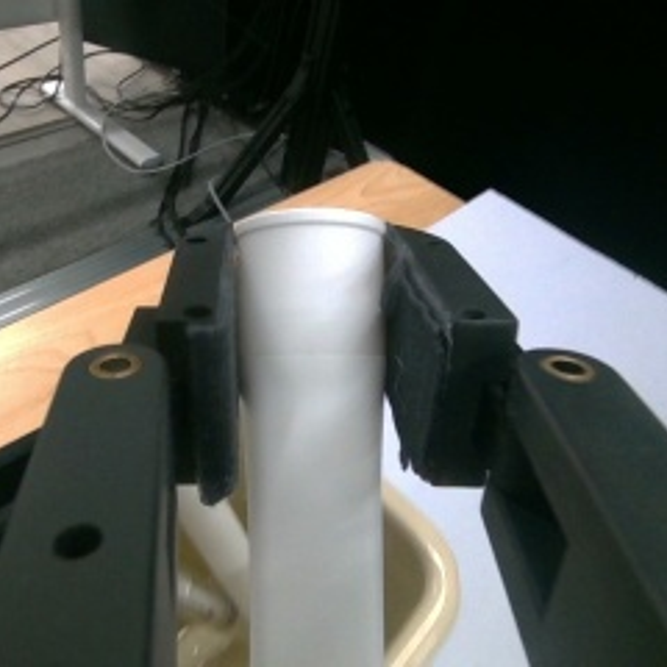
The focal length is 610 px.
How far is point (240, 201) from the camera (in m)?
1.577
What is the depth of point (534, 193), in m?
1.131
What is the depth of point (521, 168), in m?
1.140
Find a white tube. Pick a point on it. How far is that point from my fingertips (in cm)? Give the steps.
Where the fingertips would meet: at (293, 307), depth ≈ 10.8 cm
White tube: at (309, 265), depth ≈ 9.7 cm
Forward = object depth − fingertip depth = 9.7 − 10.8 = -1.1 cm
Right of the fingertips ≈ 0.2 cm
Down from the fingertips ≈ -0.6 cm
Total distance = √(forward² + right² + down²) = √((-1.1)² + 0.2² + (-0.6)²) = 1.3 cm
